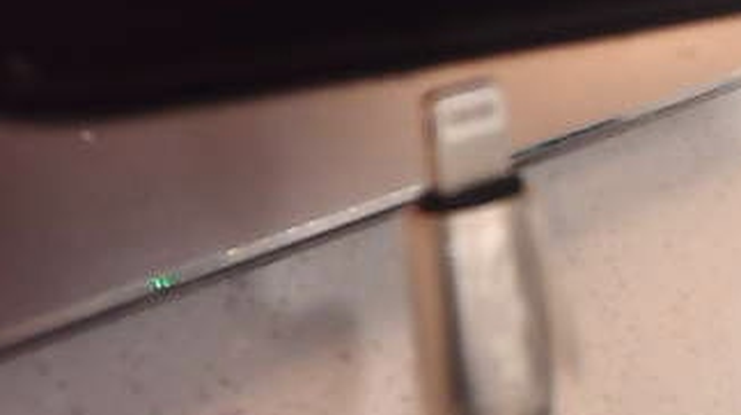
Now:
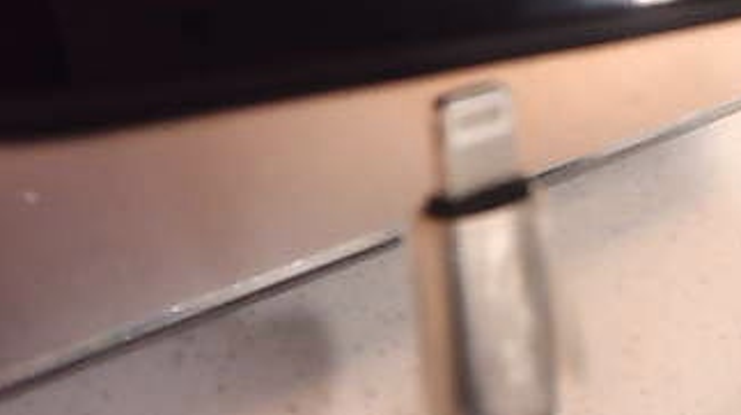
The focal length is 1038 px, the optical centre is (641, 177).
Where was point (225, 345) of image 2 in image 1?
[278, 291]
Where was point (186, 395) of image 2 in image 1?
[240, 340]
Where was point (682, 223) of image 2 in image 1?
[731, 182]
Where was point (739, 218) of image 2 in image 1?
out of view
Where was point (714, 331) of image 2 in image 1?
out of view
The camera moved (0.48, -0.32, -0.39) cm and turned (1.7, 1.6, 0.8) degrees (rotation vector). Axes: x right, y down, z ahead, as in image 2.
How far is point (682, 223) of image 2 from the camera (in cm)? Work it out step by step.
In image 1: (731, 182)
Lens distortion: small
With the camera's turn undone = (731, 182) rotated by (-1.7, -1.6, -0.8) degrees = (702, 212)
Disparity in x = 702 − 682 = 20 px
Pixels from centre = 702 − 641 = 61 px
Depth = (focal length × move right − pixels from centre × move ahead) / disparity = (1038 × 0.48 − 61 × (-0.39)) / 20 = (498.24 − (-23.79)) / 20 = 522.03 / 20 = 26.1 cm
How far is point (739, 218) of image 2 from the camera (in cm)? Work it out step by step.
In image 1: out of view, so can't triangulate
Depth by eye ≈ 27.0 cm
